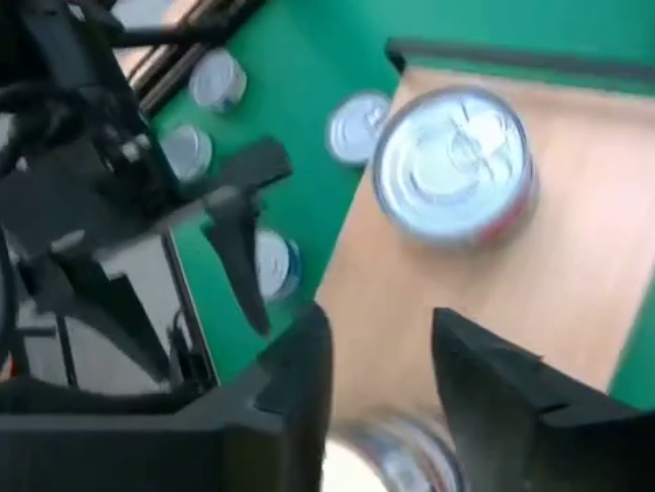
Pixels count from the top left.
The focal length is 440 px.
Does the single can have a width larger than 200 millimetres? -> no
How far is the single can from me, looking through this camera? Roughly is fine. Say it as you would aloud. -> two hundred thirty-nine millimetres
